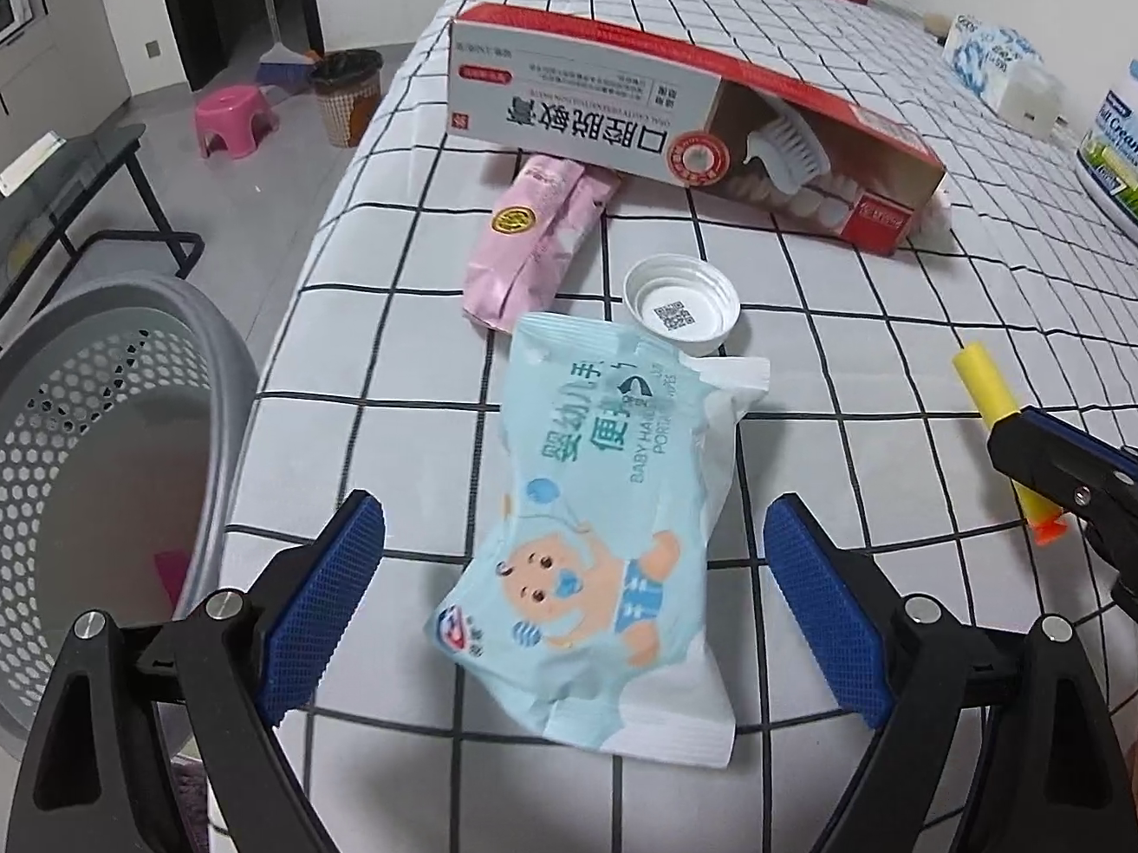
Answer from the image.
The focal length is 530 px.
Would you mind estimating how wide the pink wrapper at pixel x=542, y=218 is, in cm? 3.1 cm
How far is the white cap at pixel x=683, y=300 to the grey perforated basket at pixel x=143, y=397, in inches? 13.5 in
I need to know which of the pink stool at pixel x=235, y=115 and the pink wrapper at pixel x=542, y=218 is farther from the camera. the pink stool
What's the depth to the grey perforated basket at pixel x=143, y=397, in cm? 26.8 cm
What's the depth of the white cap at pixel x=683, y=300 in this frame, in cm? 18.7 cm
